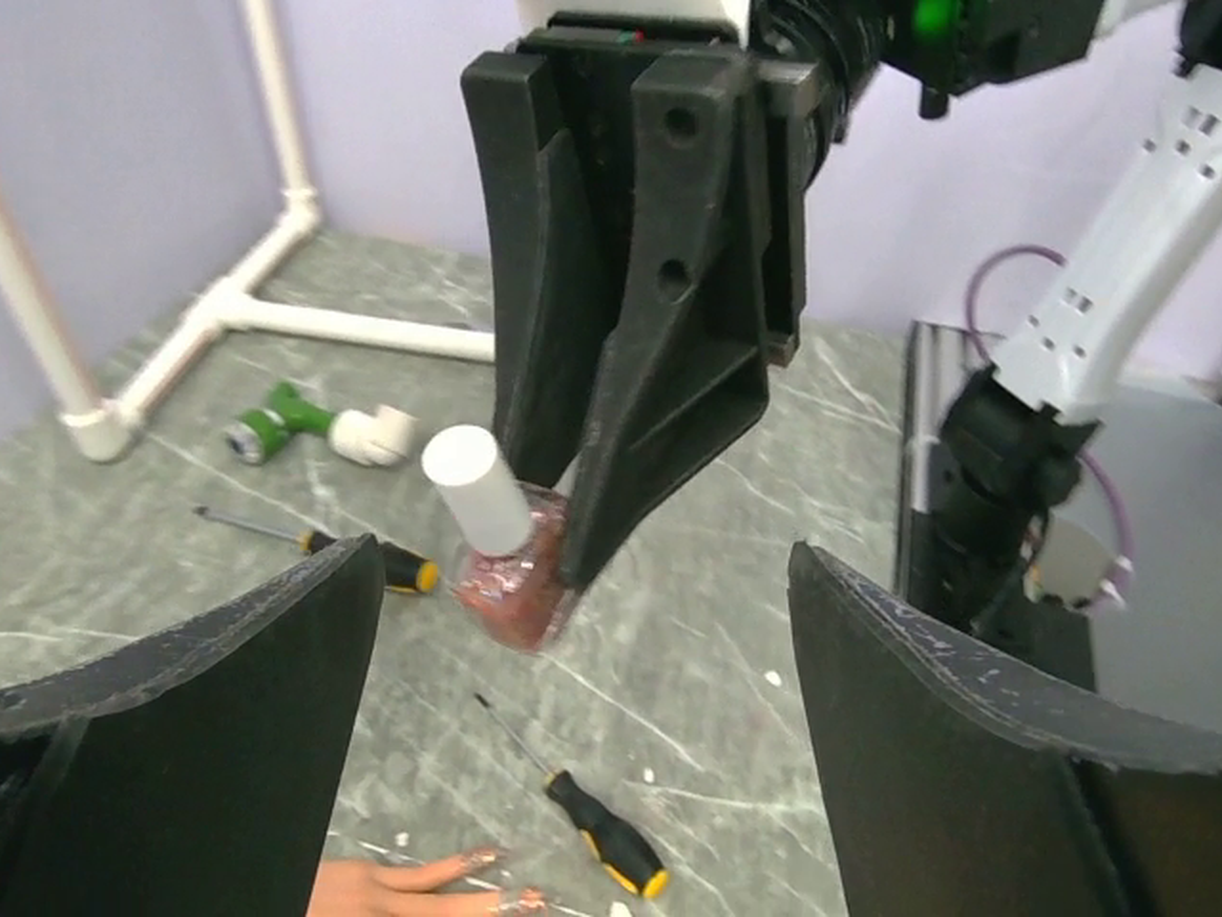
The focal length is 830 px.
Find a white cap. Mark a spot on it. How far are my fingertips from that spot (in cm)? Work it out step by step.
Where the fingertips would meet: at (584, 560), depth ≈ 14.9 cm
White cap: at (466, 469), depth ≈ 17.1 cm
Forward = object depth - fingertip depth = 17.1 - 14.9 = 2.2 cm
Right of the fingertips ≈ -2.5 cm
Down from the fingertips ≈ -1.6 cm
Straight-line distance = √(forward² + right² + down²) = √(2.2² + (-2.5)² + (-1.6)²) = 3.7 cm
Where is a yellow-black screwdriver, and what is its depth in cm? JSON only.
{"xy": [617, 845], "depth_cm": 43.2}
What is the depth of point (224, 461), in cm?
65.4
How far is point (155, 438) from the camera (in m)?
0.670
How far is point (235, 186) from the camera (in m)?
0.862
